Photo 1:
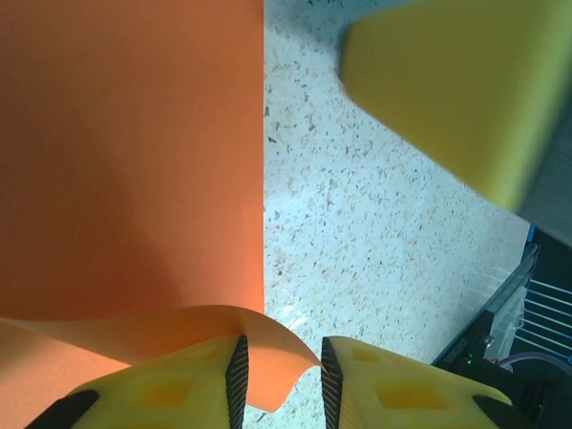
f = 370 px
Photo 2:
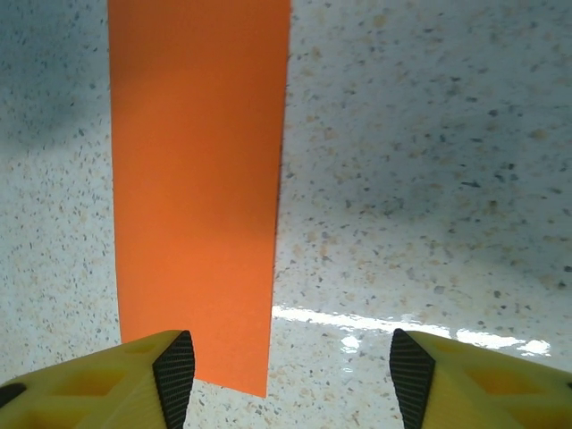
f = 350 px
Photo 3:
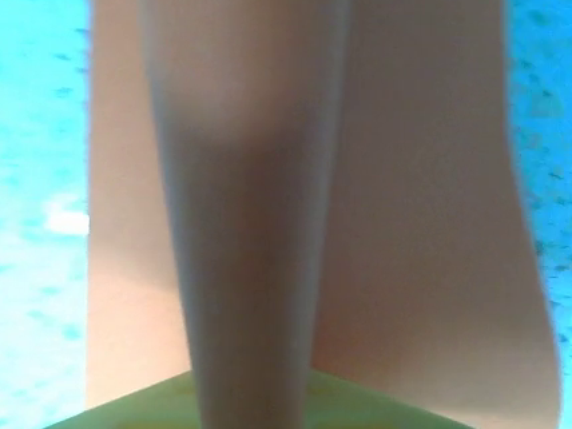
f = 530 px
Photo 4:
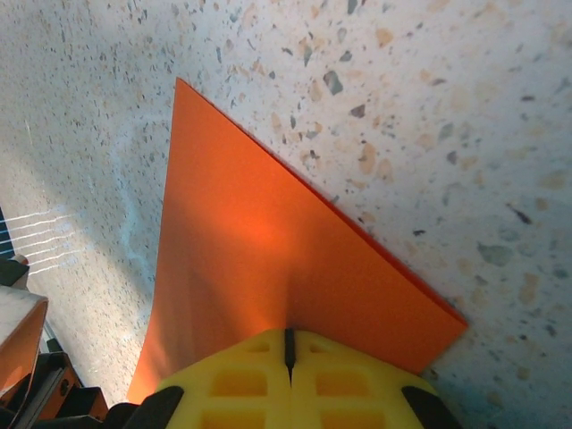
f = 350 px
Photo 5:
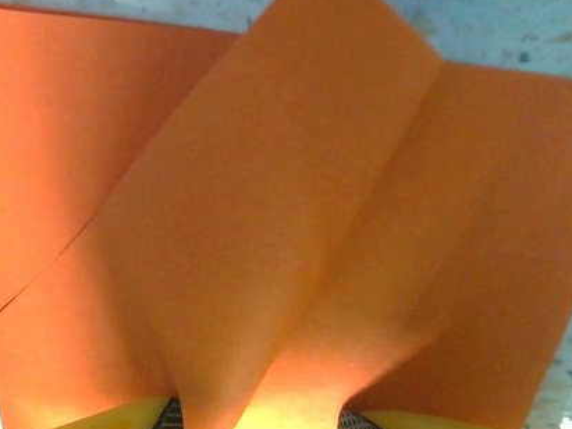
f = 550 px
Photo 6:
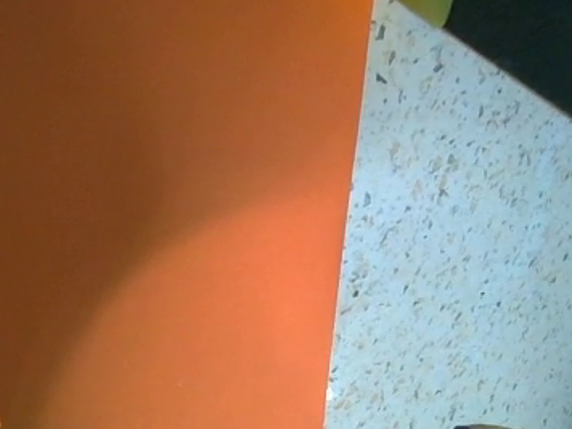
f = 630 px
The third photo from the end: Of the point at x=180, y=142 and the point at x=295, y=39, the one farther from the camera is the point at x=180, y=142.
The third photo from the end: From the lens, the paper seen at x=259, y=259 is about 9.5 cm away.
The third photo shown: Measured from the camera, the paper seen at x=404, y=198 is 9.9 cm away.
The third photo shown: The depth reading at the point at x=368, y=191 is 9.9 cm.
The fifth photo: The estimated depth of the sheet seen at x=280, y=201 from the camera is 7.2 cm.
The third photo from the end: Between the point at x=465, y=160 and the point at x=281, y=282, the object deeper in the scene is the point at x=281, y=282.
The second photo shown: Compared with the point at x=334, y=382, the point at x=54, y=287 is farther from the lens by 8.0 cm.
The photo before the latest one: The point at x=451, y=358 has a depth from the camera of 7.7 cm.
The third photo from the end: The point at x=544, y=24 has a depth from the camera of 4.2 cm.
